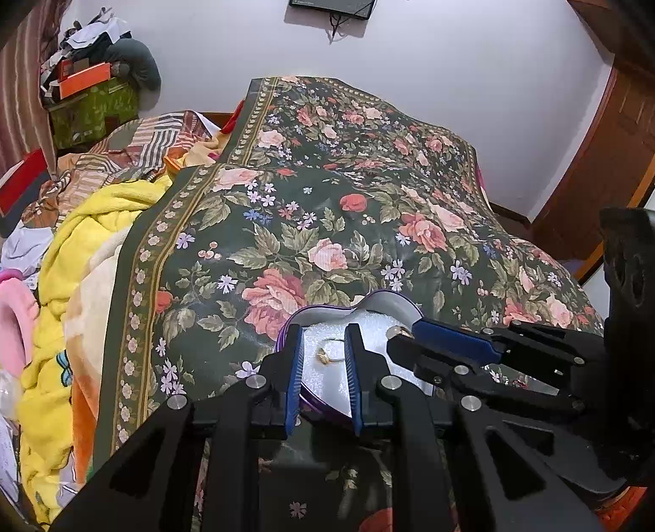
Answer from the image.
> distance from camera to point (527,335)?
That's 12.2 centimeters.
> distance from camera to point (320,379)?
That's 13.4 centimeters.
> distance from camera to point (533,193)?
That's 168.1 centimeters.
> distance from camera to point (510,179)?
That's 160.6 centimeters.
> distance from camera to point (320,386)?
That's 13.1 centimeters.
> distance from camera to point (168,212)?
That's 21.7 centimeters.
